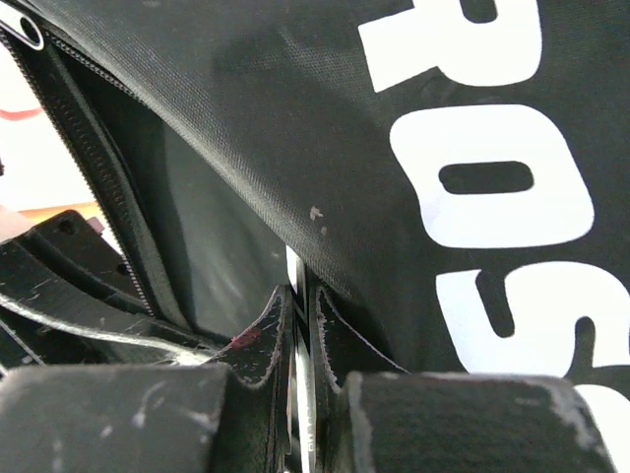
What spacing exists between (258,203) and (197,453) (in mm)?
101

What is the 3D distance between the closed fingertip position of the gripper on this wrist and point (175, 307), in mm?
59

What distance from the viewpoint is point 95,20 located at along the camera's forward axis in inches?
4.77

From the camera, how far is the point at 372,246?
0.428ft

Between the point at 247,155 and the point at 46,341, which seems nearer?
the point at 247,155

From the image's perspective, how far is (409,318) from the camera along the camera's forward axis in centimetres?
13.7

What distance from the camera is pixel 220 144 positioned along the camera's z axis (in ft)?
0.410

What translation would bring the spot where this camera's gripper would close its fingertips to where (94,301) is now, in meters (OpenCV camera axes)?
(-0.087, 0.005, 0.009)

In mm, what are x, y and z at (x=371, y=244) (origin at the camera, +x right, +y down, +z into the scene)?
(19, 2, 130)

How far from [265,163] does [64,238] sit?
0.111m

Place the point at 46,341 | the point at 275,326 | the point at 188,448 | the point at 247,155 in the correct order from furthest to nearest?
the point at 46,341, the point at 247,155, the point at 275,326, the point at 188,448

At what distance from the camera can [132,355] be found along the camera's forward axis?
15.8cm

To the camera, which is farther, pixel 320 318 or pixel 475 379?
pixel 320 318

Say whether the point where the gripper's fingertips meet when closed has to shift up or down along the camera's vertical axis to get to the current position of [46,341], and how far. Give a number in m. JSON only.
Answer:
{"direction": "down", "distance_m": 0.022}

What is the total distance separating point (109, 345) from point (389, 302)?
0.117 m

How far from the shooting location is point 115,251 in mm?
184

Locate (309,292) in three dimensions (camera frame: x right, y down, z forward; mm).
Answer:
(-2, 18, 130)

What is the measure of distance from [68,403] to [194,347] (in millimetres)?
126

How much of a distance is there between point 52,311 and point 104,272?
28mm

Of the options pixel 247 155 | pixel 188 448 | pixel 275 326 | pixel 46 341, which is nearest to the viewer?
pixel 188 448

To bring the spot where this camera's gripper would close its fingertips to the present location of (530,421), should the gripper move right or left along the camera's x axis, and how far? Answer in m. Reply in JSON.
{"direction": "right", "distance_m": 0.021}

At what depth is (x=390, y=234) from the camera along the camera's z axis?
0.132 meters

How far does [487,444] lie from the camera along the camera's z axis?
3.0 centimetres

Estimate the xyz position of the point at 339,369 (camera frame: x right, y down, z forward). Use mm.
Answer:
(5, 25, 74)

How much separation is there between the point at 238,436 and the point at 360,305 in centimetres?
9.8

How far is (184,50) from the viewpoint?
12.5 cm

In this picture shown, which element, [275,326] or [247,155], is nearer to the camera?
[275,326]
